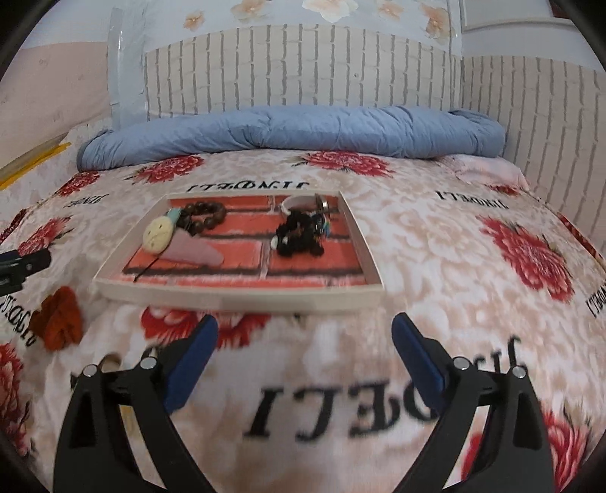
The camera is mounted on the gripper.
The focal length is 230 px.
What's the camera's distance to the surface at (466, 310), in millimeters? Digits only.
212
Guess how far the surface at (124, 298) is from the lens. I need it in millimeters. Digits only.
204
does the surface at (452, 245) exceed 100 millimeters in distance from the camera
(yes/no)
Yes
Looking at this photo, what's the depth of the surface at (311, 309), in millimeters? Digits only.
220
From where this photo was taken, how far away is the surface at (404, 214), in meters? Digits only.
0.377
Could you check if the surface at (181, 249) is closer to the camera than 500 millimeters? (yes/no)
Yes
